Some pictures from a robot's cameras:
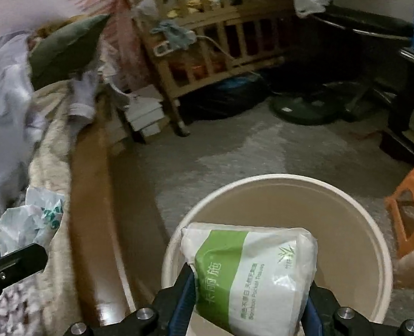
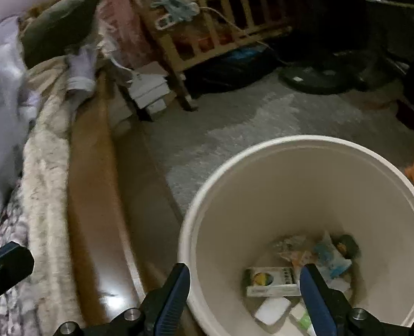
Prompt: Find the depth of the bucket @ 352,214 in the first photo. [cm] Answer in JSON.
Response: {"estimate_cm": 25.4}

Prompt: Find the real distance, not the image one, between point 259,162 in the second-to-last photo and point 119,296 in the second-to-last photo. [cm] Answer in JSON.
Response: {"estimate_cm": 76.7}

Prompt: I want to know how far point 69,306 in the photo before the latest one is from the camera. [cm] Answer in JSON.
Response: {"estimate_cm": 14.7}

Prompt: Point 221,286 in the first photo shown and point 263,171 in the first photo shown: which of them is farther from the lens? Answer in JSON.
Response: {"estimate": "point 263,171 in the first photo shown"}

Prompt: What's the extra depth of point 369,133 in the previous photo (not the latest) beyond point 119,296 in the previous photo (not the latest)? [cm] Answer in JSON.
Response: {"estimate_cm": 67.0}

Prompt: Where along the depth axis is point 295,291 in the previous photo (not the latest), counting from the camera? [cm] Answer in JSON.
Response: {"estimate_cm": 7.5}

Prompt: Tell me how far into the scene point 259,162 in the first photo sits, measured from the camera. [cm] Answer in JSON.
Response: {"estimate_cm": 87.1}

